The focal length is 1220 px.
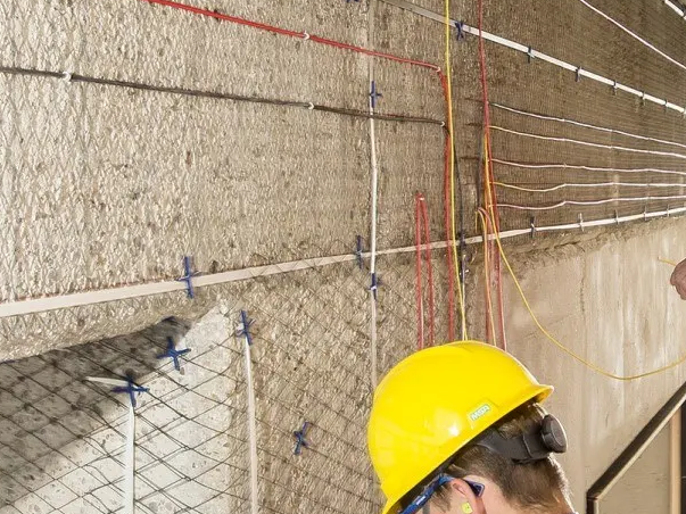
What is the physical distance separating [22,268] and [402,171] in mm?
1581

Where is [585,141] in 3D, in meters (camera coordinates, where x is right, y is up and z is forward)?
(1.11, 0.52, 5.62)

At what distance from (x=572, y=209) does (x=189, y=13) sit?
3.30m

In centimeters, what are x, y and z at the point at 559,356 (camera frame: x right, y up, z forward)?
(86, -40, 479)

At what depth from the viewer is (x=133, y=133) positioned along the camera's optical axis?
6.74ft

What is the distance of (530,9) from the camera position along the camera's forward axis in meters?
4.56

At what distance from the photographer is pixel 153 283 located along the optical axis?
208cm

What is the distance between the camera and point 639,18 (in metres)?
7.09

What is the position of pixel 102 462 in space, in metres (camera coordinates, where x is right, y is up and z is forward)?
(-0.44, -0.38, 2.27)

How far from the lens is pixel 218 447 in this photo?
222 cm

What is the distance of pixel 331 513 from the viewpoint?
271cm

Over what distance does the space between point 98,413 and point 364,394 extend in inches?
32.3

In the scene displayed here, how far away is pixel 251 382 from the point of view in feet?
7.65

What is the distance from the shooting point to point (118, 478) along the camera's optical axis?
7.41 feet

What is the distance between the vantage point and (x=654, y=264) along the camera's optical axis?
758 cm

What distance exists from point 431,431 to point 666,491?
7.61m

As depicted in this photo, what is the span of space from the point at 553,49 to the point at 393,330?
219 centimetres

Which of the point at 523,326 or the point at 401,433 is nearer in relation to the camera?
the point at 401,433

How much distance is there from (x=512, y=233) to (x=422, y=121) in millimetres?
938
